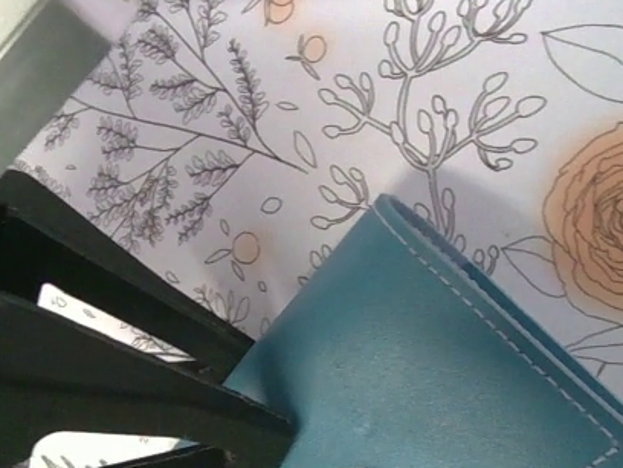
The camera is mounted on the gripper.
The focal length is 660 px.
Q1. Checking: how far is the point at (154, 292) from my camera right now?
a: 29.1 cm
b: 14.8 cm
A1. b

Q2. Checking: how far is the point at (298, 398) from my camera right now?
a: 14.9 cm
b: 31.8 cm
A2. a

Q3. Checking: how far is the point at (484, 306) from my camera right now?
a: 21.0 cm
b: 12.8 cm
c: 34.4 cm
A3. b

Q4. Checking: how far is the point at (197, 133) from my camera right now?
a: 19.0 cm
b: 28.6 cm
A4. a

Q5. Checking: how far is the point at (257, 444) from my camera right now?
a: 57.5 cm
b: 14.2 cm
c: 28.6 cm
A5. b

Q6. Checking: how far is the point at (231, 247) from my camera right now?
a: 37.3 cm
b: 18.2 cm
c: 76.3 cm
A6. b

Q7. Depth estimate for the point at (315, 115), please.
a: 17.2 cm
b: 25.3 cm
c: 11.6 cm
d: 7.9 cm
A7. a

Q8. Distance, the point at (197, 133) to the point at (231, 247)?
a: 2.4 cm
b: 3.5 cm
c: 5.2 cm
d: 1.6 cm
A8. b

